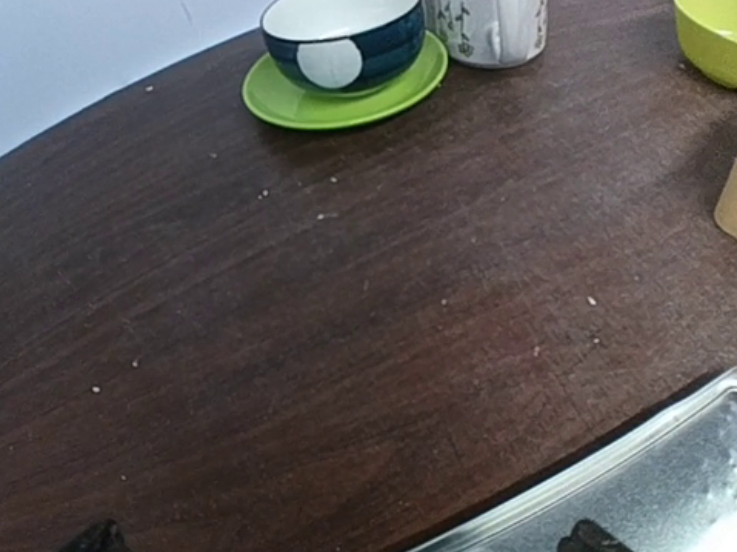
- Compute the norm of the vector from pixel (530,266) to pixel (293,432). Answer in inches.
- It's about 5.4 inches.
- depth of pixel (228,237)
Answer in inches.
- About 11.5 inches.
- Distance of pixel (530,266) from the lens? Answer in inches.
- The camera is 9.7 inches from pixel (530,266).
- Report the depth value at pixel (463,369). Answer in inches.
- 8.7 inches.
- How far are pixel (257,111) and pixel (228,237) from each other? Answer in inches.
- About 3.9 inches.
- Please tell me the depth of pixel (293,432) as seen from the camera. Answer in inches.
- Roughly 8.4 inches.
- So how far away from us is pixel (379,283) in this picture? Answer in inches.
- The depth is 10.1 inches.
